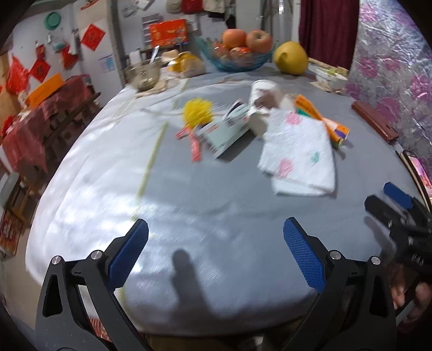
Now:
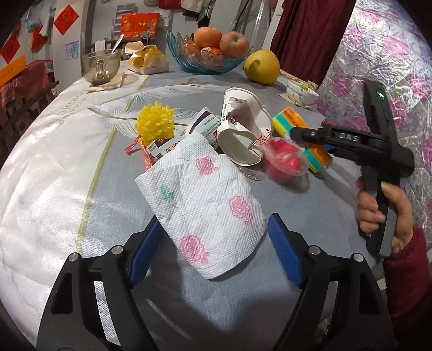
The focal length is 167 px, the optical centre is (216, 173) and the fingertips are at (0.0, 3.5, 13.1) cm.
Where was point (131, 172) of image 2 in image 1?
[181, 150]
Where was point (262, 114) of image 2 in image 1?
[285, 99]
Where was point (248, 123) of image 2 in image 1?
[273, 108]
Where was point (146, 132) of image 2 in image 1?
[191, 120]
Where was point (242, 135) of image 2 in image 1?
[267, 117]
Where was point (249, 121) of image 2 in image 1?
[275, 106]
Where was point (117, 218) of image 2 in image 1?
[170, 182]
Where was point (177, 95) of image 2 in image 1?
[215, 92]
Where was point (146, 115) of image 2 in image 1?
[189, 107]
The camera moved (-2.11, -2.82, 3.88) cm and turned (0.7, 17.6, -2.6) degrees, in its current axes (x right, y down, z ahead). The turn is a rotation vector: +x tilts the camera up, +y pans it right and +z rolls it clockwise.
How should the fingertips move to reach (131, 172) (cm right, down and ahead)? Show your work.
Same point in image 1: (181, 150)
Lens distortion: small
Corrected for the turn = (181, 150) rotated by (-0.7, -17.6, 2.6) degrees = (123, 146)
Disparity in y = 146 − 172 = -26 px
Pixels from centre = 146 − 173 = -27 px
Depth = (focal length × move down − pixels from centre × move ahead) ÷ disparity = (167 × (-2.82) − (-27) × 3.88) ÷ (-26) = (-470.94 − (-104.76)) ÷ (-26) = -366.18 ÷ (-26) = 14.1 cm
Right of the camera ≈ -7.9 cm
Down from the camera ≈ -0.1 cm
Offset = (right, down, depth) − fingertips = (-7.9, -0.1, 14.1) − (0.0, 3.5, 13.1) = (-7.9, -3.6, 1.0) cm
Between the fingers? no
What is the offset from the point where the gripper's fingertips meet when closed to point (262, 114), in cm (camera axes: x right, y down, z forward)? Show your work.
Same point in image 1: (285, 99)
Lens distortion: too large to triangulate
Depth ≈ 20.8 cm
Right of the camera ≈ 6.1 cm
Down from the camera ≈ -8.1 cm
Offset = (right, down, depth) − fingertips = (6.1, -8.1, 20.8) − (0.0, 3.5, 13.1) = (6.1, -11.6, 7.7) cm
Between the fingers? no
